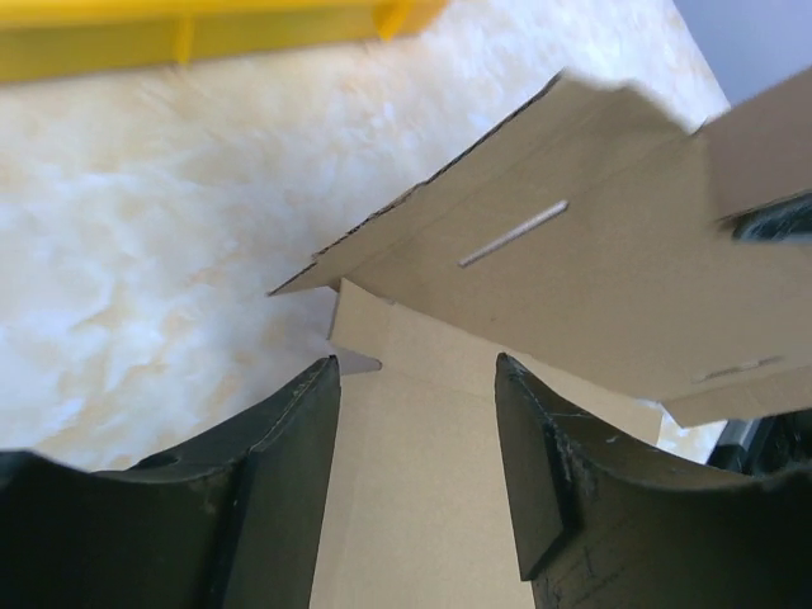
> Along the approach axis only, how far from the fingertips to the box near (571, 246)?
49 mm.
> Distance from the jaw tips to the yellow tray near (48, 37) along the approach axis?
113 mm.
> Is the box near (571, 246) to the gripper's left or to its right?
Right.
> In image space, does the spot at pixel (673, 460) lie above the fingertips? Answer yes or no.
No.
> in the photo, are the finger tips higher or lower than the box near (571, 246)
Lower.
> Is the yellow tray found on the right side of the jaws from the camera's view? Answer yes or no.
No.
